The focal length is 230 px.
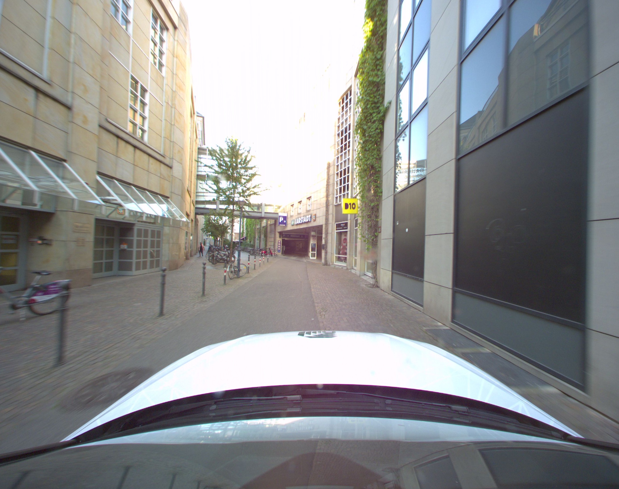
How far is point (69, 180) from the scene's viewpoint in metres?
7.04

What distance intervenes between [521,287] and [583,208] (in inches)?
43.8

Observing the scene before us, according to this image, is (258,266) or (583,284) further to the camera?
(258,266)

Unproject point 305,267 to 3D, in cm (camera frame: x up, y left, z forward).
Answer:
(-167, 63, 1639)

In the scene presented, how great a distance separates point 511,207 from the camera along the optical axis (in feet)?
10.1

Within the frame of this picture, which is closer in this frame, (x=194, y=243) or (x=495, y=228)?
(x=495, y=228)

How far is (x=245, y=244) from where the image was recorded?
46294 millimetres

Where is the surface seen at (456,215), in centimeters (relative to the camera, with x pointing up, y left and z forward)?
(50, -262, 424)

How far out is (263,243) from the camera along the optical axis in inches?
1595

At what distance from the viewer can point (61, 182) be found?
6.13m

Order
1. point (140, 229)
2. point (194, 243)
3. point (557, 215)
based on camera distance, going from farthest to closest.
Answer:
point (194, 243) > point (140, 229) > point (557, 215)

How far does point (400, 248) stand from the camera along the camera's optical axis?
21.9ft

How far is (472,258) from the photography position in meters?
3.82

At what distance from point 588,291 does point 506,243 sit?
103cm

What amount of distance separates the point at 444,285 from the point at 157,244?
13.0 meters

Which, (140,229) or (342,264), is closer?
(140,229)

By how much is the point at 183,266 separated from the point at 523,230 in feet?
54.6

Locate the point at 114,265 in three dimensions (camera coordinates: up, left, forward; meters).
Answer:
(-0.95, 8.68, 10.08)

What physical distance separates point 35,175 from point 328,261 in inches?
587

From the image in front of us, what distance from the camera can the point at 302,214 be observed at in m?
23.4

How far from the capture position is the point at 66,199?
23.2 ft

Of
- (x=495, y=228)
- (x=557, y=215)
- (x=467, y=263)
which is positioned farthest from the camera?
(x=467, y=263)

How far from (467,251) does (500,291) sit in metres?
0.85
